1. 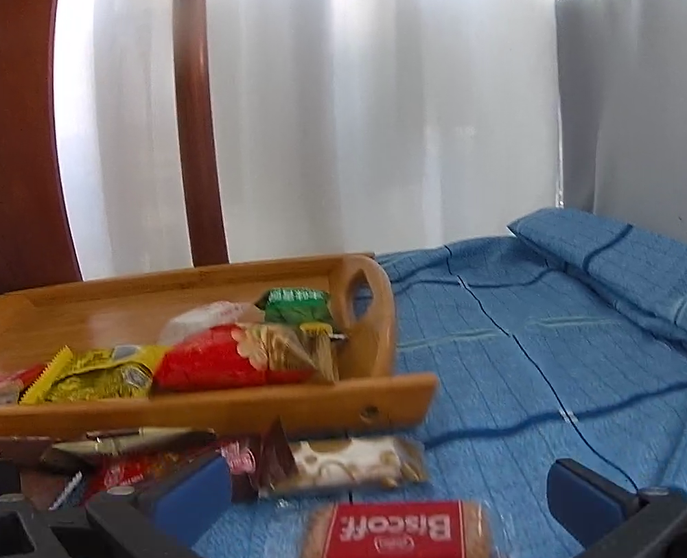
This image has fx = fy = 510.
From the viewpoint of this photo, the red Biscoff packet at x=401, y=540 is 149 mm away.
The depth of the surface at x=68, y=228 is 442 mm.
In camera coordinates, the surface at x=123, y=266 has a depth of 510 mm.
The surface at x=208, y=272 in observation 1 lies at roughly 444 mm from the camera.
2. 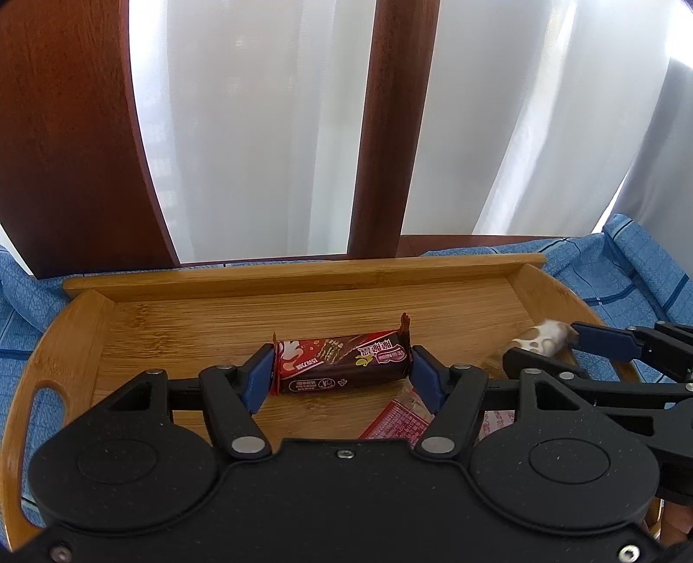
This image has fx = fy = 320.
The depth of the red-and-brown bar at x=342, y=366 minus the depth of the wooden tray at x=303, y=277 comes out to -59 mm.
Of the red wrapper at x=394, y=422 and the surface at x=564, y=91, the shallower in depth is the red wrapper at x=394, y=422.
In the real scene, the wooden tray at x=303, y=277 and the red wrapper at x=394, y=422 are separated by 102 mm, point to point.
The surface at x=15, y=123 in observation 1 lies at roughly 399 mm from the camera.
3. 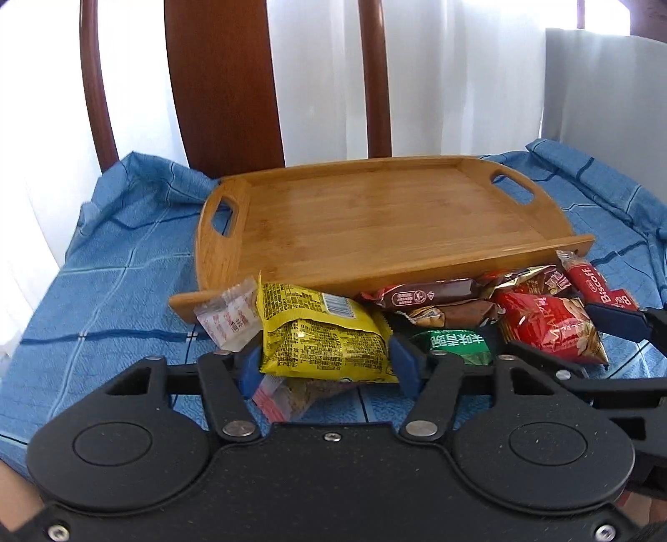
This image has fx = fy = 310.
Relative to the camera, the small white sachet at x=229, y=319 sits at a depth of 175 mm.
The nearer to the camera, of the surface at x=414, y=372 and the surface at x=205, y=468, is the surface at x=205, y=468.
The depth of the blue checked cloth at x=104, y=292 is 243 mm.
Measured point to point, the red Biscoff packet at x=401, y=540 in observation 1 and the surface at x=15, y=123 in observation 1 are 476 mm apart.
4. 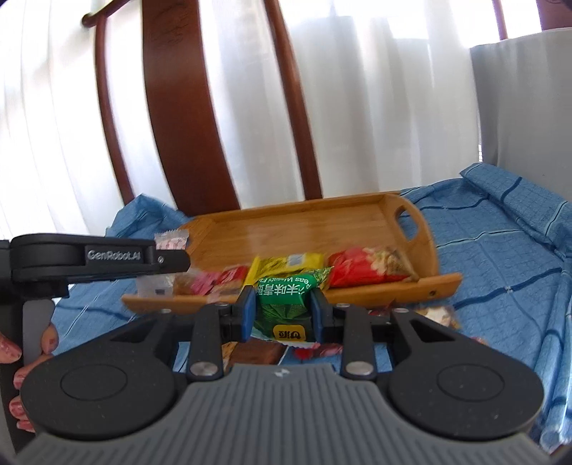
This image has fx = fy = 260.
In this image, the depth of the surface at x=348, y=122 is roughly 456 mm.
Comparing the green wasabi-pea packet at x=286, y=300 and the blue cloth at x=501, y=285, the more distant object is the blue cloth.
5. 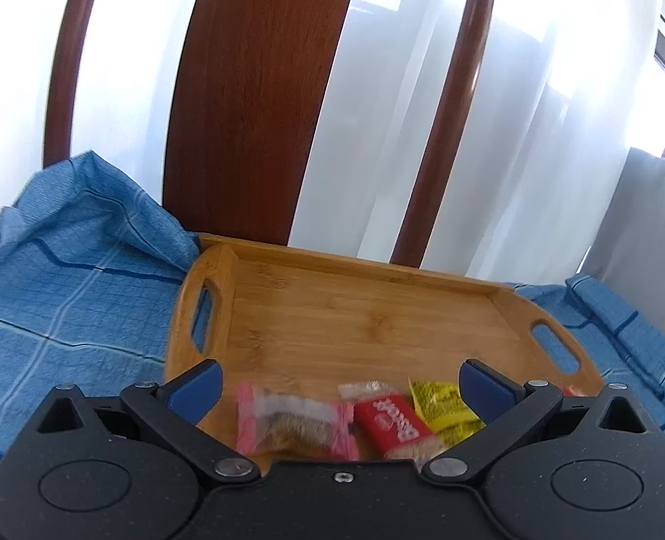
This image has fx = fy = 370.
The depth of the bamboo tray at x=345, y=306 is 323 mm.
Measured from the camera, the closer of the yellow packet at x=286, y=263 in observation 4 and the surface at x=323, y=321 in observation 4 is the surface at x=323, y=321 in observation 4.
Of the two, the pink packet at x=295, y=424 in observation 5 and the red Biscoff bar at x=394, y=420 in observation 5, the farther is the red Biscoff bar.
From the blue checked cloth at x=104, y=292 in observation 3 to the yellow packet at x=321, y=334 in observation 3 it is 236 mm.
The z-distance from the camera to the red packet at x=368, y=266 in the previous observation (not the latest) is 227 mm.
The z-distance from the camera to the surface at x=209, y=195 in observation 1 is 450 mm.
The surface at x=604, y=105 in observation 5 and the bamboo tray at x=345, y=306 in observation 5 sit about 514 mm from each other.
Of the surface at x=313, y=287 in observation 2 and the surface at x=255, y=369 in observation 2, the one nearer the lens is the surface at x=255, y=369 in observation 2.
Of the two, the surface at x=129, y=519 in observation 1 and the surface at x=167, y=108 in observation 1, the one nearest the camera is the surface at x=129, y=519 in observation 1.
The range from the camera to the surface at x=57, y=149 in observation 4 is 541 mm.
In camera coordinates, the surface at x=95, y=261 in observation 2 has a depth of 167 mm.
